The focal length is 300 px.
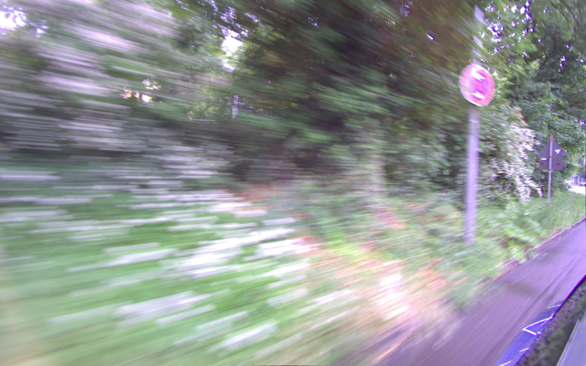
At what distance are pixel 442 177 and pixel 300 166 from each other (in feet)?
16.5

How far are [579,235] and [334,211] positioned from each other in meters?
8.35

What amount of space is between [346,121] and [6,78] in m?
3.95

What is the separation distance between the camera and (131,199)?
343 cm

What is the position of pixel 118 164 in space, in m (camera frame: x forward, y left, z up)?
(3.73, 2.10, 0.18)

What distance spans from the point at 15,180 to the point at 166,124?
1.81m

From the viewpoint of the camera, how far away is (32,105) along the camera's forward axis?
316cm

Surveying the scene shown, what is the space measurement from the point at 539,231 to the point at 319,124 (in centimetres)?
592

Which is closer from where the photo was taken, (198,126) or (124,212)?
(124,212)

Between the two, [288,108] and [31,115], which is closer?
[31,115]

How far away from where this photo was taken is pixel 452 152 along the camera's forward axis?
28.7 ft

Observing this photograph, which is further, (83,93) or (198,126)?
(198,126)

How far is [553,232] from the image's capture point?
7.43 metres

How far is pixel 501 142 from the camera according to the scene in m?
9.89

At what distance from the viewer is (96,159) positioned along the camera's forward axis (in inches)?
148

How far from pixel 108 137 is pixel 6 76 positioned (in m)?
1.02

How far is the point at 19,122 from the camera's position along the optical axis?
3.15 meters

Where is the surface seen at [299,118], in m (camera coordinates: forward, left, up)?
(4.46, -0.16, 0.86)

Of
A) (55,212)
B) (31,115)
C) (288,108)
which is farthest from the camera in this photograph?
(288,108)

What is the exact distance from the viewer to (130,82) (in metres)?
2.97

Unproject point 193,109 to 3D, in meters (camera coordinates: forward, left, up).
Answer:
(4.80, 1.51, 1.07)

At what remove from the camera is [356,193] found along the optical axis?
428cm

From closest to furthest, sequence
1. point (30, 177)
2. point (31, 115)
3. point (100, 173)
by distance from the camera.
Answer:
point (30, 177) < point (31, 115) < point (100, 173)
